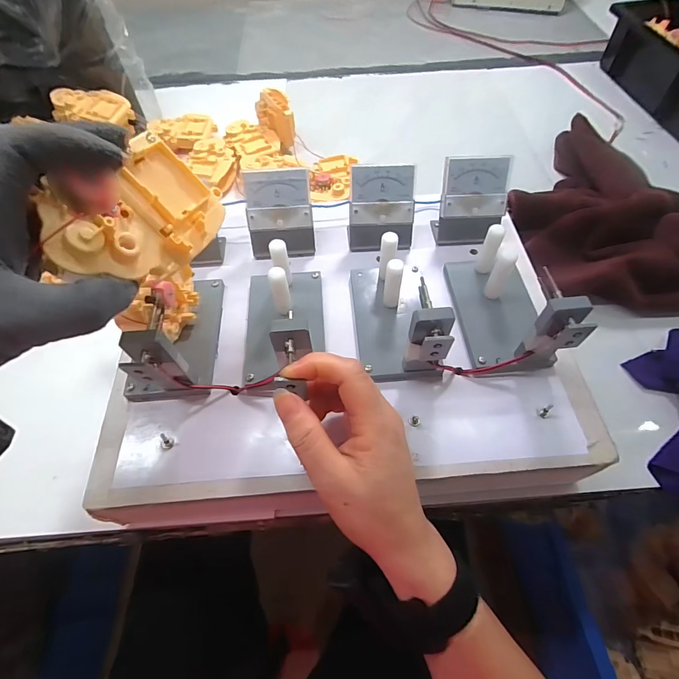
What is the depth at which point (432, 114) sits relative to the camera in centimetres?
65.3

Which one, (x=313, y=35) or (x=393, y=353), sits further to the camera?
(x=313, y=35)

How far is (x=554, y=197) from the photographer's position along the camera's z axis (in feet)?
1.555

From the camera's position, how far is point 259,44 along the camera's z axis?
825 millimetres

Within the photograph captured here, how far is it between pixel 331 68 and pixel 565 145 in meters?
0.485

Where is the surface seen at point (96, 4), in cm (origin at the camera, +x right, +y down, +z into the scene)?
(-31.6, -43.6, 50.5)

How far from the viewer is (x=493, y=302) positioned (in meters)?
0.353

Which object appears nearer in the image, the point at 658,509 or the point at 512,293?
the point at 512,293

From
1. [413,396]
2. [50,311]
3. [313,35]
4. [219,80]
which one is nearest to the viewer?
[50,311]

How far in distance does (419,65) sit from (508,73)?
6.80 inches

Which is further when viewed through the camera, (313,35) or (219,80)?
(313,35)

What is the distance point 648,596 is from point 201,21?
1.511m

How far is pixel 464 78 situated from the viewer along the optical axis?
713 millimetres

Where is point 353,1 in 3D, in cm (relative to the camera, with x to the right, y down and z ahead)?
(3.5, -82.0, 93.1)

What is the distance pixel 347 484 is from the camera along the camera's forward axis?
0.220 m

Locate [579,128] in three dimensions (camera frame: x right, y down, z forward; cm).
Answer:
(34.7, -30.4, 54.7)

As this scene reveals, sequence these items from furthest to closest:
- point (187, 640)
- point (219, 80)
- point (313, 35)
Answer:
point (313, 35) > point (219, 80) > point (187, 640)

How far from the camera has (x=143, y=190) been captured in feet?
0.698

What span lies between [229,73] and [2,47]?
1.178ft

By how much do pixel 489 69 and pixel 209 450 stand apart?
86.1cm

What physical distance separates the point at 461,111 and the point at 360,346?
0.534m

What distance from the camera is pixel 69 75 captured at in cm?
56.4

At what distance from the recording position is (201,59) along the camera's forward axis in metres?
0.802
